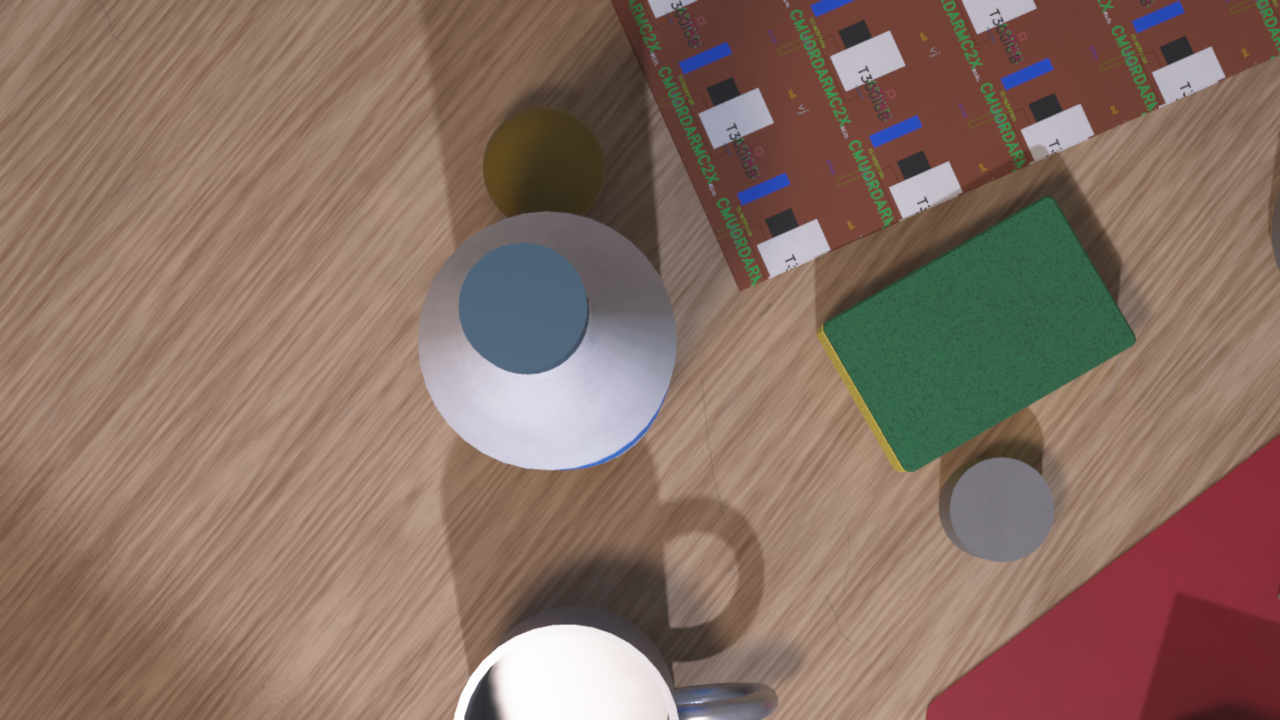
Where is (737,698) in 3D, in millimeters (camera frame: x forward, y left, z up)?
(660, -34, -118)

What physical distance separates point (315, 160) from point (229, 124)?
3.7cm

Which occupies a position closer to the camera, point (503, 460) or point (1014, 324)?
point (503, 460)

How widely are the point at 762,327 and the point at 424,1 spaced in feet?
0.61

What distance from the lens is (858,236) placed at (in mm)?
732

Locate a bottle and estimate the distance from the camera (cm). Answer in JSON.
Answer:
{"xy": [548, 342], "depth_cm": 43.9}

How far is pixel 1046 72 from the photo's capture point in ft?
2.42

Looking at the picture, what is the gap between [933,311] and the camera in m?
0.71

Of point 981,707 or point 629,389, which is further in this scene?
point 981,707

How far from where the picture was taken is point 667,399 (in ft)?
2.43

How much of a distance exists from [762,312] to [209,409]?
0.22 metres

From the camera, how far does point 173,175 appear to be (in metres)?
0.74

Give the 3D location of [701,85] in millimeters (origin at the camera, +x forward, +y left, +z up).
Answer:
(736, -24, 107)

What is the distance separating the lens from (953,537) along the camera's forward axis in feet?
2.37

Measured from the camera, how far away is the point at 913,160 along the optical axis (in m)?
0.73

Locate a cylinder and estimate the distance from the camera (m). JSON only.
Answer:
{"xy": [996, 509], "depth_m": 0.710}

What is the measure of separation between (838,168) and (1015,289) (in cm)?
8.4

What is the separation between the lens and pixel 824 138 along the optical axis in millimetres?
735
